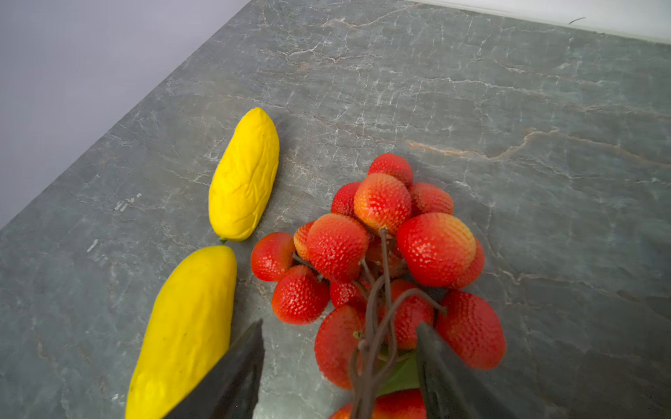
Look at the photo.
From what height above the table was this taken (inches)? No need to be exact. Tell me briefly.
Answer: It's 8 in up.
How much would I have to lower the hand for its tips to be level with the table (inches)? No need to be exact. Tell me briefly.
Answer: I'd estimate 4 in.
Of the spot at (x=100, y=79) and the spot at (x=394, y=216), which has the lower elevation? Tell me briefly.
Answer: The spot at (x=100, y=79) is lower.
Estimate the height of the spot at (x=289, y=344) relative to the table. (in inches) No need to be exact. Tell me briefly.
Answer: Its height is 0 in.
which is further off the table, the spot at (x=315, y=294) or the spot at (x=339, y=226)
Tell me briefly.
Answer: It's the spot at (x=339, y=226).
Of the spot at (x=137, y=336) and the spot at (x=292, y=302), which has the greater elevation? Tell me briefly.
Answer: The spot at (x=292, y=302) is higher.
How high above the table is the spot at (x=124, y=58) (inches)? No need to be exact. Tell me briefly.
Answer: Its height is 1 in.
